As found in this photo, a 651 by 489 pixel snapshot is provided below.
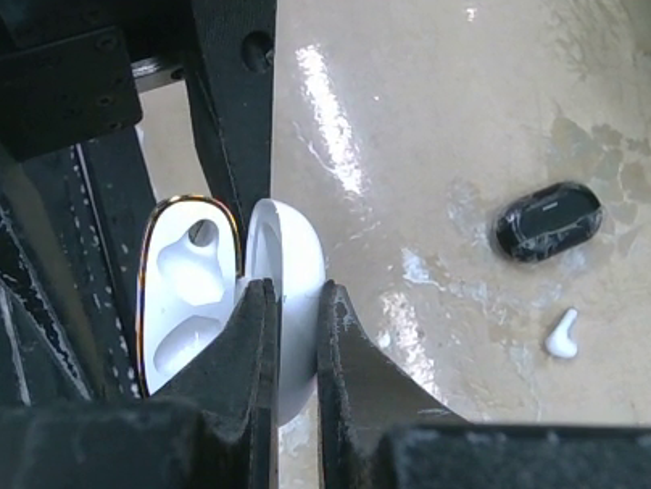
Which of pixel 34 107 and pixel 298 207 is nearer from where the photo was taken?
pixel 34 107

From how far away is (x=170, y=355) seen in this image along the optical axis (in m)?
0.147

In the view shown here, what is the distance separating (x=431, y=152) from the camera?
410 mm

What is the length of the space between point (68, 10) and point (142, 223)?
0.869 ft

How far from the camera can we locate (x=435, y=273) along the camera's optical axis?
396 mm

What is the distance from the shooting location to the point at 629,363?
391mm

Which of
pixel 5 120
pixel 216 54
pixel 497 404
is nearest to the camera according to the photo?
pixel 216 54

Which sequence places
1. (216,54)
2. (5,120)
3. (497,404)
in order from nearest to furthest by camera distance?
(216,54)
(5,120)
(497,404)

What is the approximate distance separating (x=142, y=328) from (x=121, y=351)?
0.248 m

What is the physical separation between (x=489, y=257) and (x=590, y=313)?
70mm

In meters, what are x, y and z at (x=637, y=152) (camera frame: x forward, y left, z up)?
(0.416, -0.204, 0.060)

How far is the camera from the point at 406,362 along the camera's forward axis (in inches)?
15.17

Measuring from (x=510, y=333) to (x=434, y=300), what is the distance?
0.050 m

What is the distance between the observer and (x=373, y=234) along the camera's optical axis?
398mm

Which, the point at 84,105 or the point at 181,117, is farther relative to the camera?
the point at 181,117

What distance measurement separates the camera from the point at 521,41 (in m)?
0.427

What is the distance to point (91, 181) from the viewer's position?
39.6 cm

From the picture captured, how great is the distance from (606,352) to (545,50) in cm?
20.0

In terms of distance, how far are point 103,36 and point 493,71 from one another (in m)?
0.325

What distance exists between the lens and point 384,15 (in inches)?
16.77

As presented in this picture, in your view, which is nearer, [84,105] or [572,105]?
[84,105]

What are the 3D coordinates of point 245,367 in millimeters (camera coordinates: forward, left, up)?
(92, 12, -18)

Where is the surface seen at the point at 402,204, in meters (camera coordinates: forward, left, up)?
(0.403, -0.048, 0.026)
